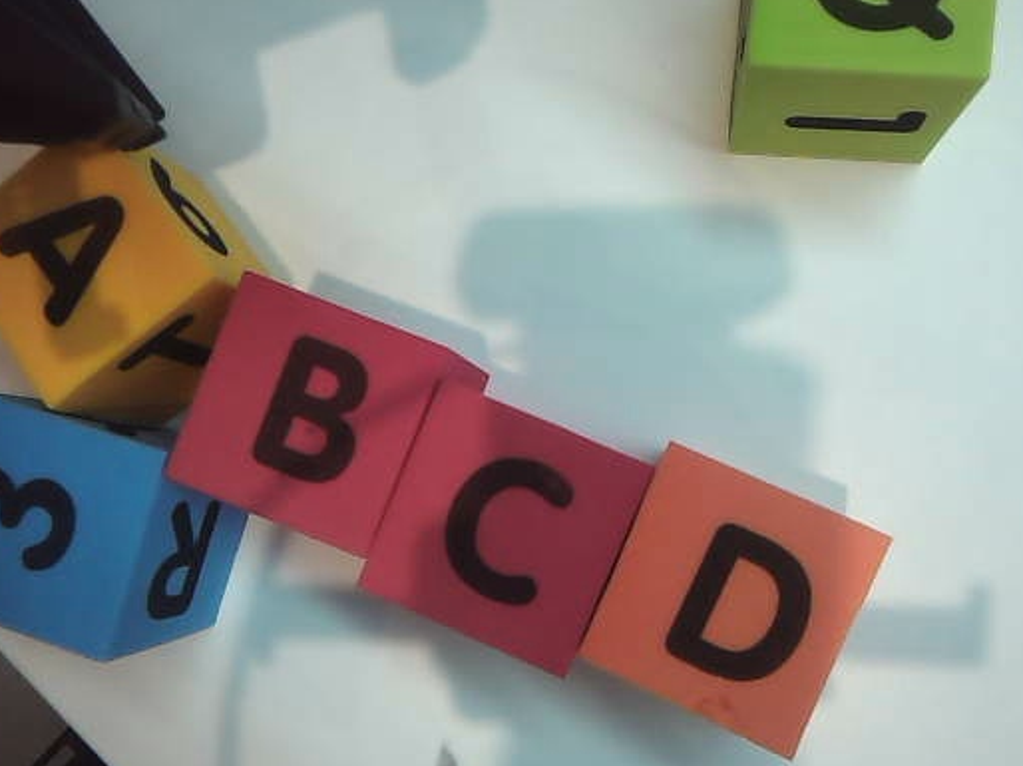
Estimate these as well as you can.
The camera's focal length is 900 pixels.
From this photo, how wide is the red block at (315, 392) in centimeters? Best guess: 4.9 cm.
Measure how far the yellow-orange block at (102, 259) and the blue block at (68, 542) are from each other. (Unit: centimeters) That's roughly 6.4 cm.
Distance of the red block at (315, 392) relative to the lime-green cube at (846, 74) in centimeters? They're about 13.2 cm apart.
